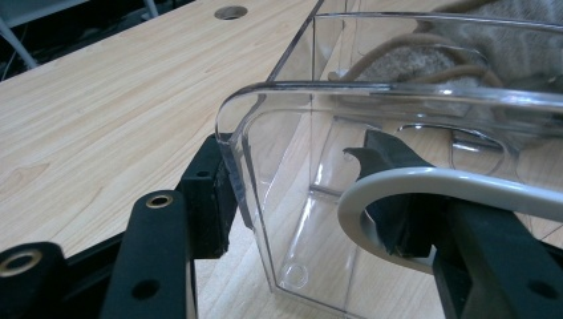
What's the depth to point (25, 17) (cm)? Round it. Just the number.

153

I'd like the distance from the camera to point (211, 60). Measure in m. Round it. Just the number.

0.34

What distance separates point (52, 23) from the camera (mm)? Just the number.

1779

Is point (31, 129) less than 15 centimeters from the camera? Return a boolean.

False

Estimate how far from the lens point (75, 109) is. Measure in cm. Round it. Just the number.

29

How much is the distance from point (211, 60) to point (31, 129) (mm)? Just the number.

194

